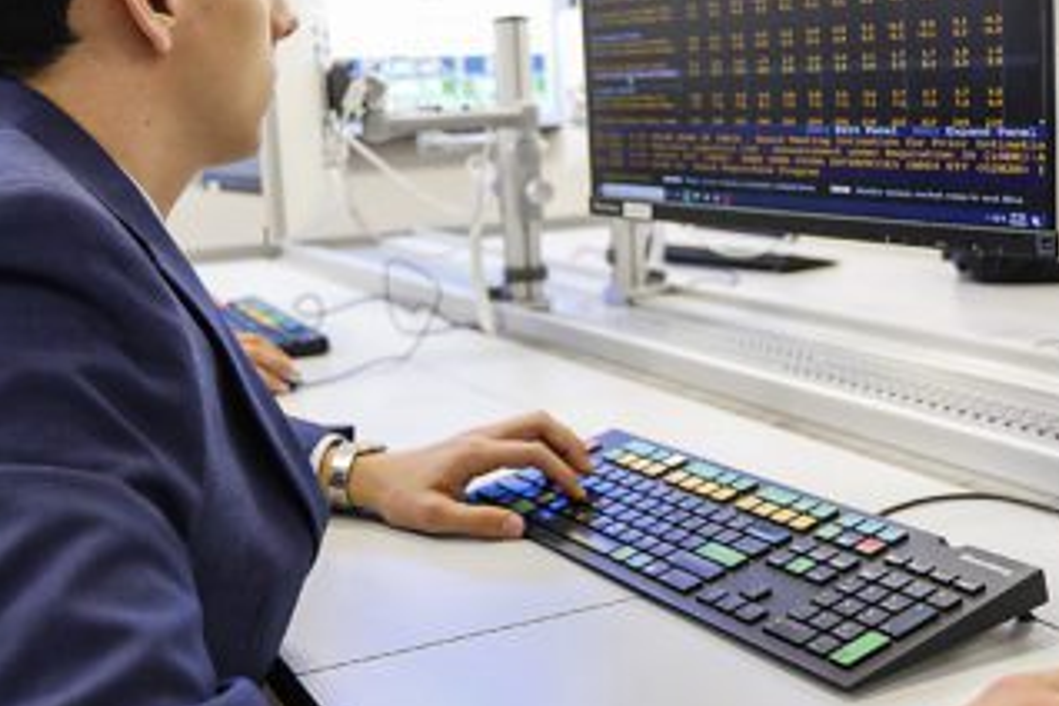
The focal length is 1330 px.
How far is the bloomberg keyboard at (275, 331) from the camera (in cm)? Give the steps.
Edge pixels: (223, 304), (328, 352)
Real size ~ 15.7 cm
Size in the image = sqrt((328 - 223)**2 + (352 - 304)**2) = 115 px
Distance = focal length * real size / size in the image = 1330 * 15.7 / 115 = 181.6 cm
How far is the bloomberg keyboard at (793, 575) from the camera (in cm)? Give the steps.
Edge pixels: (472, 480), (968, 641)
Real size ~ 33.8 cm
Size in the image = sqrt((968 - 472)**2 + (641 - 480)**2) = 521 px
Distance = focal length * real size / size in the image = 1330 * 33.8 / 521 = 86.3 cm
